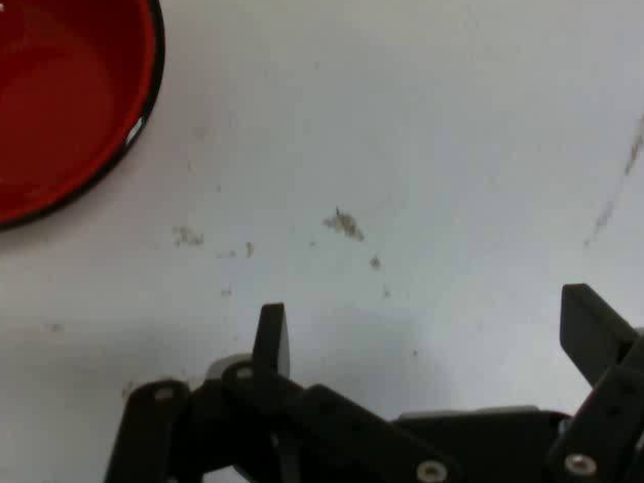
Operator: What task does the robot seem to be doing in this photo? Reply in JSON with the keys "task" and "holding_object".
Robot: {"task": "moving an open gripper over a table near a round red dish, perhaps to pick it up or put something in it", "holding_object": false}
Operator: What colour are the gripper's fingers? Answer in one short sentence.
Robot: The gripper's fingers are black.
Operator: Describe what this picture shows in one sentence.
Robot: An open black gripper is above a scuffed white surface, with part of a round red dish with a black rim in the upper left corner.
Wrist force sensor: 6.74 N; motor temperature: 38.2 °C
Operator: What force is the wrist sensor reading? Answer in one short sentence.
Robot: The wrist force sensor reads 6.74 N.
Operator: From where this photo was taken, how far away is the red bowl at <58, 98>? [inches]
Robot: 11.2in.
